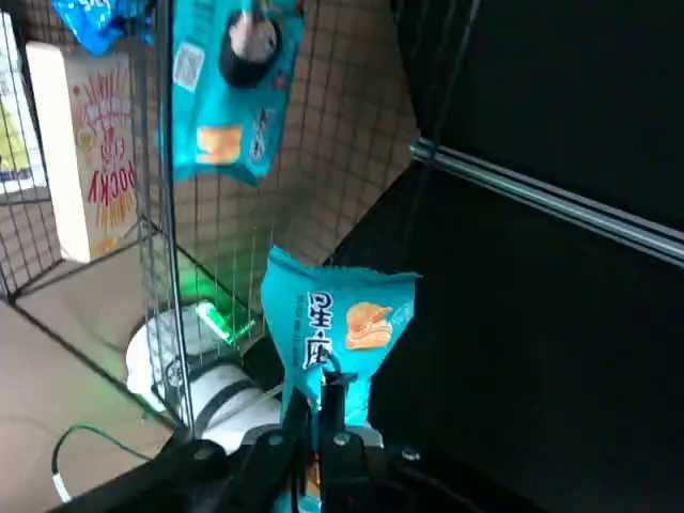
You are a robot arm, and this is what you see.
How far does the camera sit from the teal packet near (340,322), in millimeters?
149 mm
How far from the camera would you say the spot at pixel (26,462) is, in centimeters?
61.2 cm
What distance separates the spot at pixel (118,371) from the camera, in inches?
25.8 in
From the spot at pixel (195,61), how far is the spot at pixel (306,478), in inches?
10.5 in
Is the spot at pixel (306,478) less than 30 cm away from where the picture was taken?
Yes
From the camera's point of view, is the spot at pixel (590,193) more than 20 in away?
Yes
